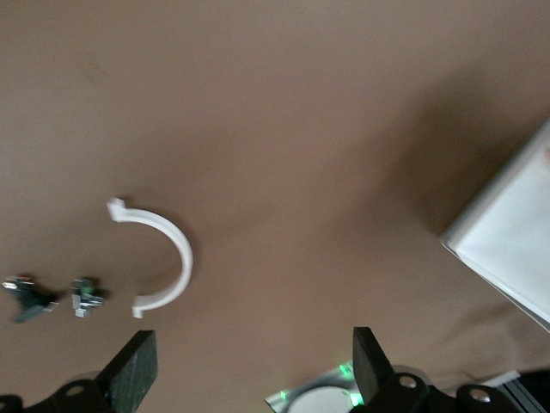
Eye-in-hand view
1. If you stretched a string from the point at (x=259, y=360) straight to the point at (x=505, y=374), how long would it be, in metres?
0.558
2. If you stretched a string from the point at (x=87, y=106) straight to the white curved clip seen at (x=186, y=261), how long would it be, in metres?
0.245
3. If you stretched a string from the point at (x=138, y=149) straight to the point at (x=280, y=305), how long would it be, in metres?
0.337
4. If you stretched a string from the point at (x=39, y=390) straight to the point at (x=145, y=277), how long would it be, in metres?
0.306
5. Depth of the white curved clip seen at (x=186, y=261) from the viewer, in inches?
19.7
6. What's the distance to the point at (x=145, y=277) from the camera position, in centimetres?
51.6
